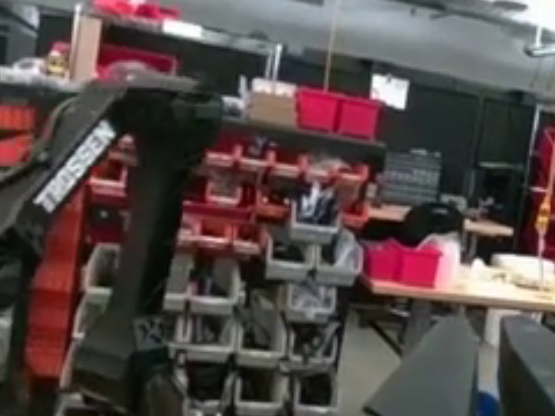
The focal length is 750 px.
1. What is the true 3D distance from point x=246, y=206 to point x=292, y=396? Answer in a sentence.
That's roughly 64 centimeters.
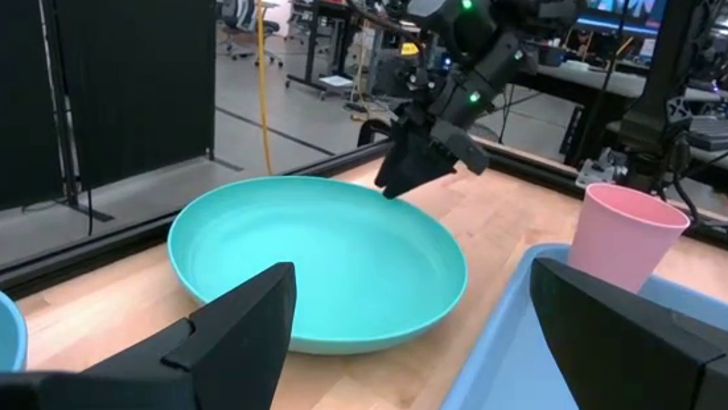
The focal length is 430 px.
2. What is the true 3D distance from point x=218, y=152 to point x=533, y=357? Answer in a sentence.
That's roughly 282 centimeters.
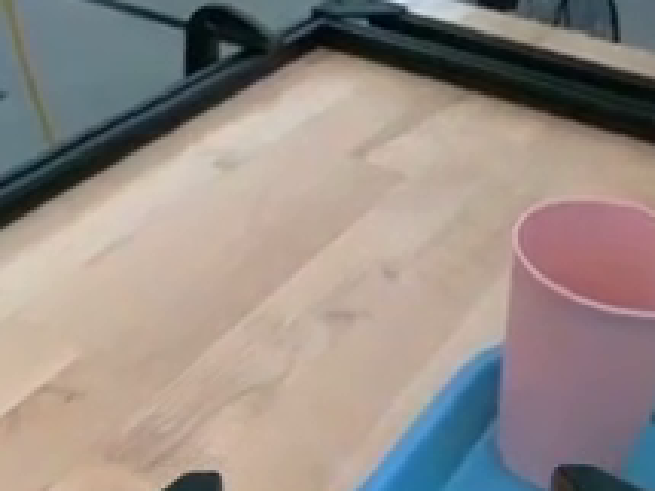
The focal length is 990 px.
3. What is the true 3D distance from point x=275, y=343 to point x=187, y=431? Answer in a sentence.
That's roughly 8 centimeters.
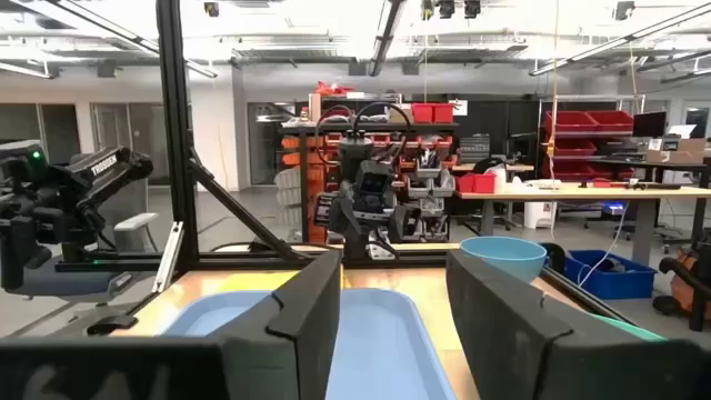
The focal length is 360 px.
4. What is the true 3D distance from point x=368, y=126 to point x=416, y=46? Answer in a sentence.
That's roughly 318 centimeters.
